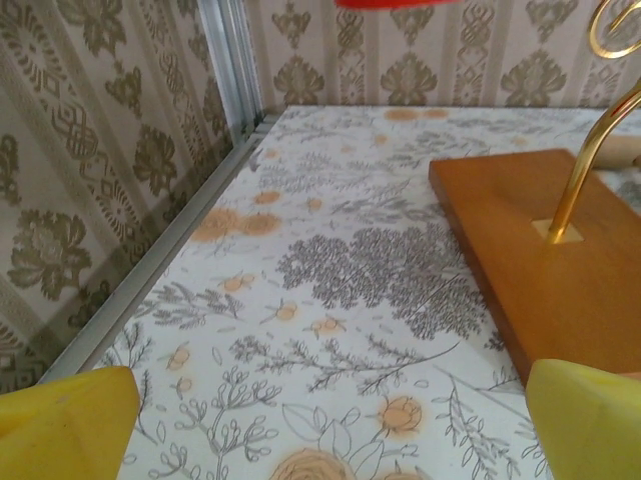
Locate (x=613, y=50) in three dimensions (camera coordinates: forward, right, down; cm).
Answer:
(41.0, 30.7, -20.2)

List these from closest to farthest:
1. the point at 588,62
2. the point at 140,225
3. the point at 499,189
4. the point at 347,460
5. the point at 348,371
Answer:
the point at 347,460 < the point at 348,371 < the point at 499,189 < the point at 140,225 < the point at 588,62

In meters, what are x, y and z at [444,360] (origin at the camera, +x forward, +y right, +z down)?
(0.213, 0.066, 0.066)

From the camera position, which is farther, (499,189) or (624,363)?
(499,189)

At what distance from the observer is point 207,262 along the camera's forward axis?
0.293 metres

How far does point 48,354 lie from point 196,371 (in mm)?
148

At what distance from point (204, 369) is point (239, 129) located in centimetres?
38.7

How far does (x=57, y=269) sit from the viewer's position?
0.290 m

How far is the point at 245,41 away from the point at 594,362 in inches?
19.15

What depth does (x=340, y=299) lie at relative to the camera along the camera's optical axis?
25.3 centimetres

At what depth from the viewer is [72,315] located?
30.6 cm

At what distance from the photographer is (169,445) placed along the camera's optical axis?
7.51 inches

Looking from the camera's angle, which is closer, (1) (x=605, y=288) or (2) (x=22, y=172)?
(1) (x=605, y=288)

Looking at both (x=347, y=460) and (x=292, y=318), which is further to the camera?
(x=292, y=318)

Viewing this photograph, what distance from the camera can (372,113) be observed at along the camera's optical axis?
476 mm

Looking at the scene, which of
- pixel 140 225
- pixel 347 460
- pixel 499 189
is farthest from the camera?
pixel 140 225

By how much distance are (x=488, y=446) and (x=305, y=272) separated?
0.150m

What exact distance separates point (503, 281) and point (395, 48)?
13.43 inches

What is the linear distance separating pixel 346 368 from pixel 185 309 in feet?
0.378

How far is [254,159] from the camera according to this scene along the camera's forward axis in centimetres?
41.2

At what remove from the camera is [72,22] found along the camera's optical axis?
11.27 inches

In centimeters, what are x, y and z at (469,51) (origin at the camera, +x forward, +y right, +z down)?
(44.3, 16.6, -21.7)

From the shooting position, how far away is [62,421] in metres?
0.072
